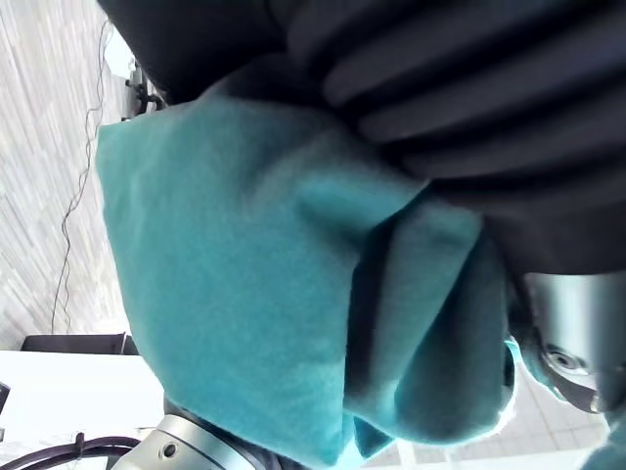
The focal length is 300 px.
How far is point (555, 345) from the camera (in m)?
0.078
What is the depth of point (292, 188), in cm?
6.3
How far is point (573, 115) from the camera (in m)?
0.044
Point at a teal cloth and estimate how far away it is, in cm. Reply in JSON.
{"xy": [316, 305], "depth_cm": 6.9}
